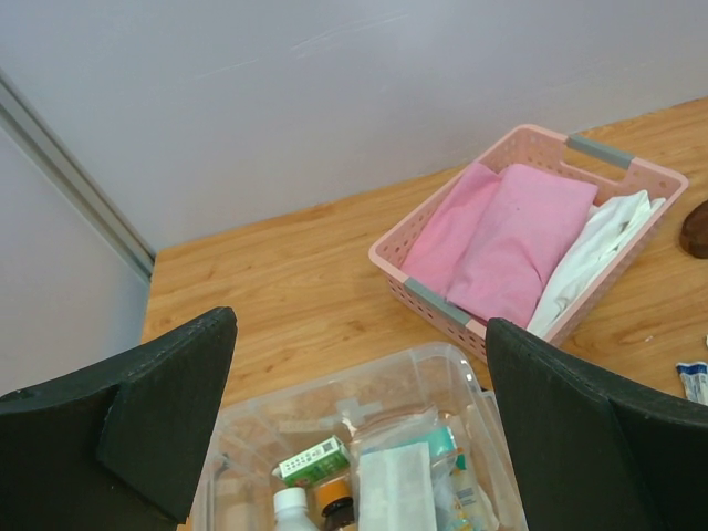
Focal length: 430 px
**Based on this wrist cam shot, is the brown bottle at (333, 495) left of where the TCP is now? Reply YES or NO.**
YES

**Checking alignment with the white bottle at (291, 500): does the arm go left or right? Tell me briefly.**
Looks like left.

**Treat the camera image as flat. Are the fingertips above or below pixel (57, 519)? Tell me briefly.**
The fingertips appear above pixel (57, 519) in the camera image.

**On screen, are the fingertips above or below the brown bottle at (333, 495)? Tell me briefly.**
In the image, the fingertips are above the brown bottle at (333, 495).

